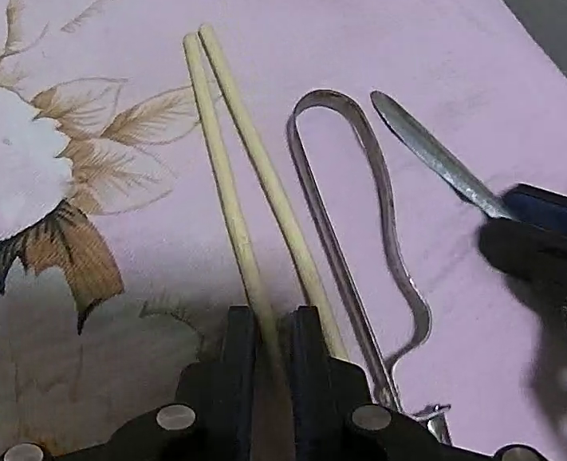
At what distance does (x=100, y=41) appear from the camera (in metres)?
0.14

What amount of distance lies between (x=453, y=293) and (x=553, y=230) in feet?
0.14

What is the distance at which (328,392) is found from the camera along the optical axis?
0.295ft

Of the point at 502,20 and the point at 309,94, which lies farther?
the point at 502,20

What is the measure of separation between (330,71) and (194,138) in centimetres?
5.6

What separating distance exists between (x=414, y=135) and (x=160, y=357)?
0.349 feet

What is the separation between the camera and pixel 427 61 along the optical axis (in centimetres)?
17.9

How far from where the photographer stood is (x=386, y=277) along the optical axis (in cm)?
13.8

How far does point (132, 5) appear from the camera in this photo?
0.15 m

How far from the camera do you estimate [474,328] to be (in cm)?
14.0

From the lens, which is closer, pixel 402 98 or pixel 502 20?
pixel 402 98

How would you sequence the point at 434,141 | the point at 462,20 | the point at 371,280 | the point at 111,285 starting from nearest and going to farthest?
the point at 111,285
the point at 371,280
the point at 434,141
the point at 462,20

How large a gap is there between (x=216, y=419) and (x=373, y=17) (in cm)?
16.1

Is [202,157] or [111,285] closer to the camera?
[111,285]

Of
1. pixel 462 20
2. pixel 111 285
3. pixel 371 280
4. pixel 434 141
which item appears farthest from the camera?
pixel 462 20

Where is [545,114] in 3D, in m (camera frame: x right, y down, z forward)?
(0.115, -0.049, 0.189)

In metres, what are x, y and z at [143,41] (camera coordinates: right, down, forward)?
(-0.045, -0.061, 0.147)

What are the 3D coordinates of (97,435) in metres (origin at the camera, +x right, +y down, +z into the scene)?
(-0.042, 0.048, 0.101)

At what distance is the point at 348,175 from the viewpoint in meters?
0.15

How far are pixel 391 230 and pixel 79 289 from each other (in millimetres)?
89

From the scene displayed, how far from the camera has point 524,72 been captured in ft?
0.64

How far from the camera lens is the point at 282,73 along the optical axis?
6.18 inches

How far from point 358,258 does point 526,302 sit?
6.3 cm
